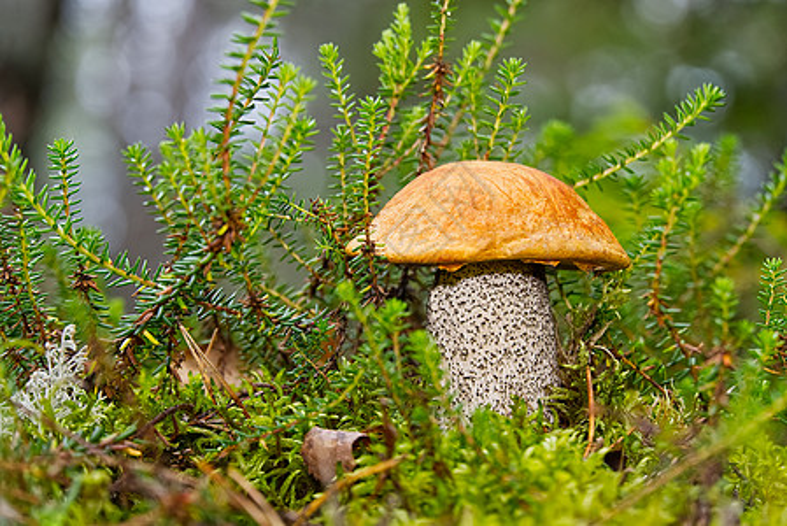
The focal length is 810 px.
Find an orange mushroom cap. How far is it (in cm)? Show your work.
Pixel: (491, 221)
Edge pixels: (379, 214), (610, 232)
Apparent span = sqrt((610 - 379)^2 + (232 - 214)^2) = 232 px
True span: about 7.0 cm
Distance = focal length * true span / apparent span = 810 * 7.0 / 232 = 24.4 cm
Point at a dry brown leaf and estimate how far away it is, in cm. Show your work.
Pixel: (330, 451)
Edge pixels: (307, 465), (365, 433)
Apparent span = sqrt((365 - 307)^2 + (465 - 433)^2) = 66 px
True span: about 1.8 cm
Distance = focal length * true span / apparent span = 810 * 1.8 / 66 = 22.1 cm
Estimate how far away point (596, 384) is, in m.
0.266
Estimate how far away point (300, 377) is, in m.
0.253
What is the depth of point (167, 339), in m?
0.243
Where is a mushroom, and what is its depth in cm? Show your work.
Pixel: (493, 270)
Edge pixels: (475, 162), (510, 411)
Apparent span = sqrt((510 - 475)^2 + (411 - 162)^2) = 251 px
True span: about 7.9 cm
Distance = focal length * true span / apparent span = 810 * 7.9 / 251 = 25.5 cm
